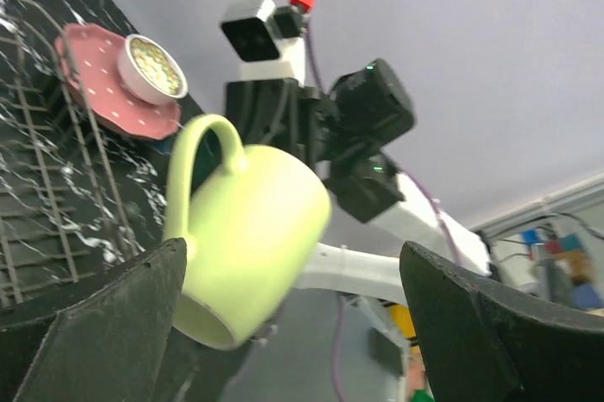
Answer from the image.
<question>With the gripper held still, toward which side of the image should the green mug be moved to come in line with it?</question>
<answer>right</answer>
<question>For the dish rack at (40, 232) to end up at the green mug, does it shift right or left?</question>
<answer>right</answer>
<question>The green mug doesn't move, so does the dish rack at (40, 232) have to travel farther from the camera or closer to the camera to get to it?</question>
<answer>closer</answer>
